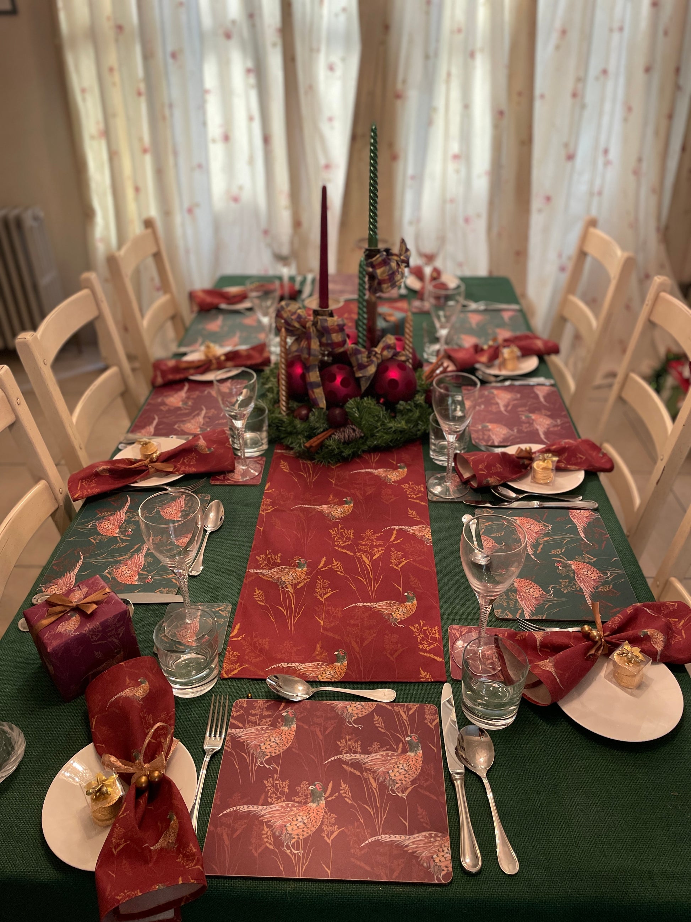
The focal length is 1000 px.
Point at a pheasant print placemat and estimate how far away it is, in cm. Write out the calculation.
Position in the image: (331, 793)
Endpoints: (215, 795), (445, 795)
Span in pixels = 445 - 215 = 230 px
Actual span ~ 26.5 cm
Distance from the camera = focal length * actual span / span in pixels = 1000 * 26.5 / 230 = 115.2 cm
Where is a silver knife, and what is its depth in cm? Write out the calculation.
Position in the image: (458, 782)
Endpoints: (445, 682), (473, 872)
Span in pixels = sqrt((473 - 445)**2 + (872 - 682)**2) = 192 px
Actual span ~ 22.3 cm
Distance from the camera = focal length * actual span / span in pixels = 1000 * 22.3 / 192 = 116.1 cm
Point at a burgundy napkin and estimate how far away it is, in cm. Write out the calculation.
Position in the image: (167, 462)
Endpoints: (67, 486), (231, 447)
Span in pixels = sqrt((231 - 67)**2 + (486 - 447)**2) = 169 px
Actual span ~ 28.4 cm
Distance from the camera = focal length * actual span / span in pixels = 1000 * 28.4 / 169 = 168.0 cm
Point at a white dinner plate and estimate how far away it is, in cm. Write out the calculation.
Position in the image: (77, 814)
Endpoints: (44, 832), (190, 755)
Span in pixels = sqrt((190 - 44)**2 + (832 - 755)**2) = 165 px
Actual span ~ 18.6 cm
Distance from the camera = focal length * actual span / span in pixels = 1000 * 18.6 / 165 = 112.7 cm
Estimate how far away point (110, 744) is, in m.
1.190
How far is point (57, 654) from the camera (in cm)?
123.3
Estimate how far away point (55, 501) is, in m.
1.663
